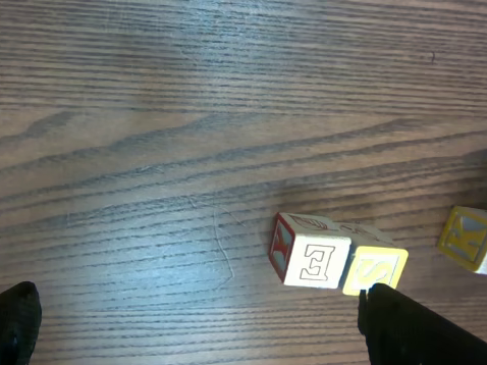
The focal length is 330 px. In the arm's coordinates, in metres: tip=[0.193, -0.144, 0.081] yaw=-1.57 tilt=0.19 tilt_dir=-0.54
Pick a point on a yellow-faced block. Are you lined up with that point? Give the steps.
Yellow-faced block: at (378, 261)
Going straight down, the gripper lands at: (179, 196)
Gap right in the picture: about 0.102 m
Gap up in the picture: about -0.028 m
Picture right, in the arm's axes = (cos(yaw), sin(yaw)) = (cos(-1.57), sin(-1.57)) = (0.001, -1.000)
Picture up, in the arm's axes = (-sin(yaw), cos(yaw)) = (1.000, 0.001)
Move = gap right * picture right + gap up * picture up = 0.102 * (0.001, -1.000) + (-0.028) * (1.000, 0.001) = (-0.028, -0.102) m
Goal = tip + move = (0.193, -0.144) + (-0.028, -0.102) = (0.165, -0.246) m
Distance to move = sqrt((-0.028)^2 + (-0.102)^2) = 0.106 m
Lined up (within 0.02 m)? 0.106 >= 0.02, so no
